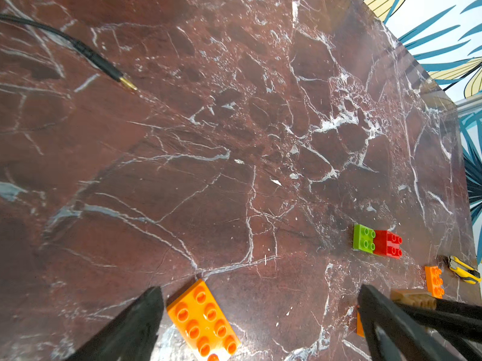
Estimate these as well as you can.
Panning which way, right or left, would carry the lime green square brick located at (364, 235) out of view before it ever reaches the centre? Left
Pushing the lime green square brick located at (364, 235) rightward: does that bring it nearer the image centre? No
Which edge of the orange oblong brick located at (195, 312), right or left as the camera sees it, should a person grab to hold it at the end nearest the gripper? Right
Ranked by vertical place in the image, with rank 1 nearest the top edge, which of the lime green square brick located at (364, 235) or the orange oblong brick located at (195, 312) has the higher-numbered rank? The orange oblong brick
